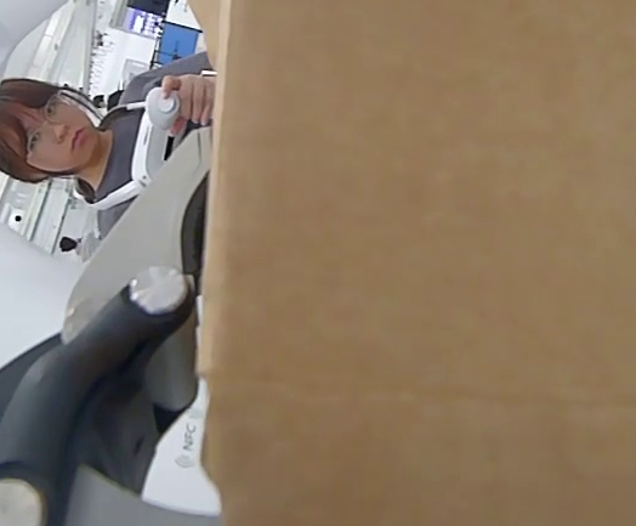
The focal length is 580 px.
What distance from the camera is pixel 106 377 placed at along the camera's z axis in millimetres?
73

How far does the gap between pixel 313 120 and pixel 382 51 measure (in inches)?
0.54

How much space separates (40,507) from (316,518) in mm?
28

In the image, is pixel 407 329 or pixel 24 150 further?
pixel 24 150

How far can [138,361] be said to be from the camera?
0.253 ft

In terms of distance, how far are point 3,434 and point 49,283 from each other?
0.361m

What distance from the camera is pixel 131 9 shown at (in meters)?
5.142

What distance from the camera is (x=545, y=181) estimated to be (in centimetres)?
6.9

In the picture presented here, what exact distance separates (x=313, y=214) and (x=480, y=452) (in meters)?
0.028

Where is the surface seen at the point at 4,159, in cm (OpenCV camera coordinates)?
(-56.1, -17.2, 94.8)

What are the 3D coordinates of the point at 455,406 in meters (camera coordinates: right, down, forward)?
(0.013, 0.014, 0.062)

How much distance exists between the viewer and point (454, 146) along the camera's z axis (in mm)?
68

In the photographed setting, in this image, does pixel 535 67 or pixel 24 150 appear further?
pixel 24 150

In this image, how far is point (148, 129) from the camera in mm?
960

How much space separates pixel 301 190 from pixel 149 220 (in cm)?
4.3

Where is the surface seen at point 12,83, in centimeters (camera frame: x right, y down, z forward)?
(-53.6, -30.1, 90.6)

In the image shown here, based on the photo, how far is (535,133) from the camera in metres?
0.070

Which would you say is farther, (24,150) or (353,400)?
(24,150)

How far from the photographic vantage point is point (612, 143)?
0.237 ft

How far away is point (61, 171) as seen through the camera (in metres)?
0.986
